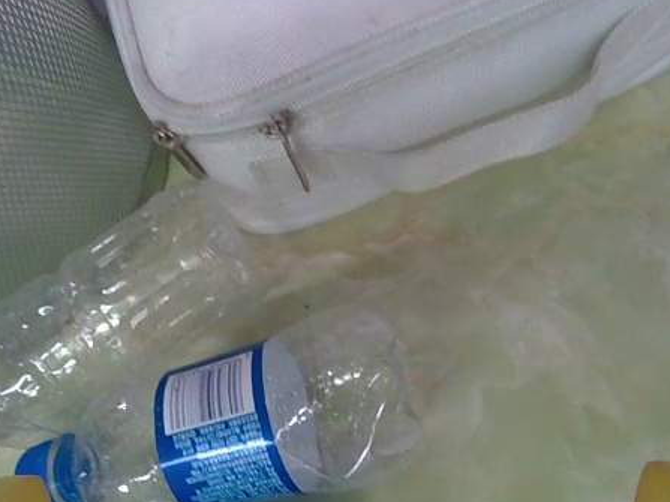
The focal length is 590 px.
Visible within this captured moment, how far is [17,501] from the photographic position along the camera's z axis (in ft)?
0.28

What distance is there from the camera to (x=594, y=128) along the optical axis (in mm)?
274

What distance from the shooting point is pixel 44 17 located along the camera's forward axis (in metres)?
0.22

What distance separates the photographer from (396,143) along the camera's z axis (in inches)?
8.96

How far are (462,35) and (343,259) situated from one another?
11.2cm

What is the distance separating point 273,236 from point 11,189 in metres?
0.12

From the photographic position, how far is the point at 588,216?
25.5 cm

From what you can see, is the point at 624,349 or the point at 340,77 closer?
the point at 340,77

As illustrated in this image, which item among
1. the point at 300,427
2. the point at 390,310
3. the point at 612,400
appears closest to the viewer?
the point at 300,427

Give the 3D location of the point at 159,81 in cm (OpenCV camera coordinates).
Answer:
(-6.5, -6.2, 21.6)

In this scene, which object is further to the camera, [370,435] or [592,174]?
[592,174]

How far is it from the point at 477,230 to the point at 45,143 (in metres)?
0.18

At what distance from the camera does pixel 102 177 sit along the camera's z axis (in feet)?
0.88

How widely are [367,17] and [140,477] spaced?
179 mm

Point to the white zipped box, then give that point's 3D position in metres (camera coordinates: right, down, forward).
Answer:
[402, 45], at (0.023, -0.070, 0.202)

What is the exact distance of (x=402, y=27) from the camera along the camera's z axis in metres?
0.20

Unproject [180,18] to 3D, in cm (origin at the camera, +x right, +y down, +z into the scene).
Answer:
(-6.0, -9.0, 22.9)

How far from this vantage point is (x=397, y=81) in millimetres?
210
